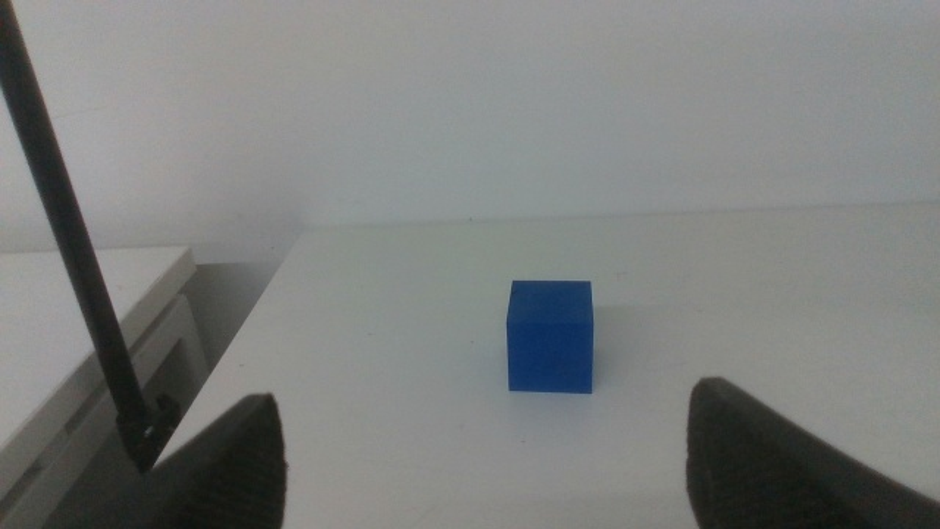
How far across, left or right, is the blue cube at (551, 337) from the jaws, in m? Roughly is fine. right 0.04 m
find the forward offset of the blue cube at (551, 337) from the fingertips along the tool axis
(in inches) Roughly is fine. approximately 10 in
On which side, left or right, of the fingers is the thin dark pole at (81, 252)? left
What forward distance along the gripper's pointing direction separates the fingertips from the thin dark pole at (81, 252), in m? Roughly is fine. approximately 0.29 m
